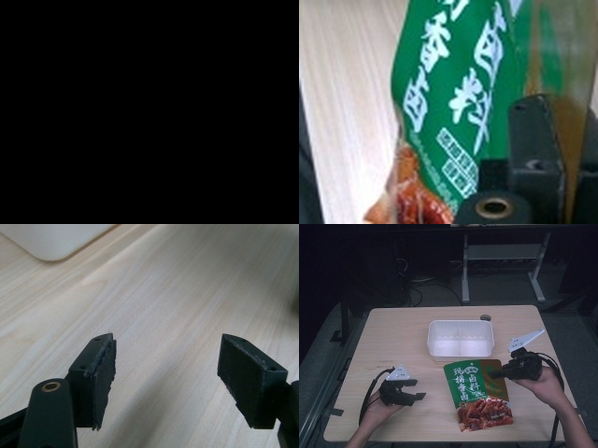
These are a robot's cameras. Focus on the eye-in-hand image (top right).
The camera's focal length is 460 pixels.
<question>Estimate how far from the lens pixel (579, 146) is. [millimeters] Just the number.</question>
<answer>79</answer>
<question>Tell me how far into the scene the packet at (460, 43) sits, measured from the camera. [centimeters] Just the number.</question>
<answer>16.2</answer>
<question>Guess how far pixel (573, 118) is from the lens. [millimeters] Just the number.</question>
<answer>84</answer>
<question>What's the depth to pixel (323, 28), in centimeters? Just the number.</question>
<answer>37.8</answer>
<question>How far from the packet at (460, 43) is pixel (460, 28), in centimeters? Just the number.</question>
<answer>0.5</answer>
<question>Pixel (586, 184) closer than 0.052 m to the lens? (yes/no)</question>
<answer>no</answer>
